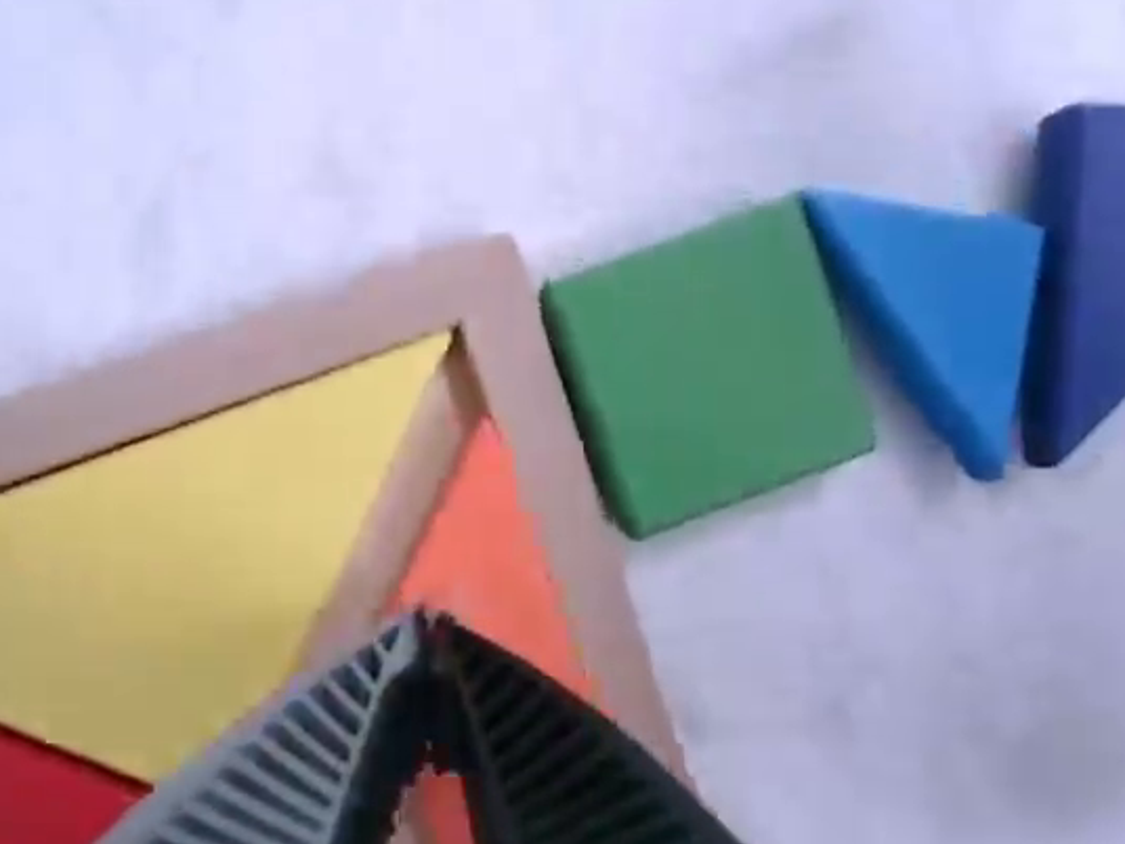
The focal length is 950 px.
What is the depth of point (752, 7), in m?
0.121
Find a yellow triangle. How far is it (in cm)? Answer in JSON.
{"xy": [112, 605], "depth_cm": 11.7}
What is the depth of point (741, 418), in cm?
11.9
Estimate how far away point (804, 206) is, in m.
0.119
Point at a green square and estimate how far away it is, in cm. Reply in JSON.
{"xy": [714, 389], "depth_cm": 11.9}
